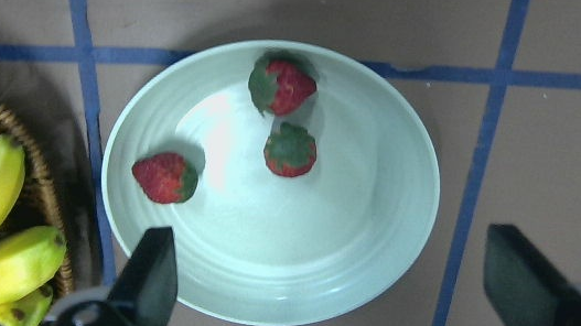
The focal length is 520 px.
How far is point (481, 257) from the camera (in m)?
0.35
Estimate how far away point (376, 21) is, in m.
0.28
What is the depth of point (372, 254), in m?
0.33
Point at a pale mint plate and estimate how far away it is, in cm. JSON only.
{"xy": [277, 251], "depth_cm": 34.1}
